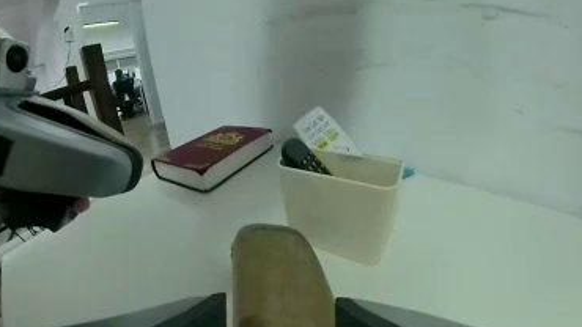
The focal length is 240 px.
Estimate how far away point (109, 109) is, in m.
1.49
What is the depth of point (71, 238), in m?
0.29
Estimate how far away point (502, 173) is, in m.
0.30
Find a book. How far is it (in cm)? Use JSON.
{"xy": [205, 162], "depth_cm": 39.1}
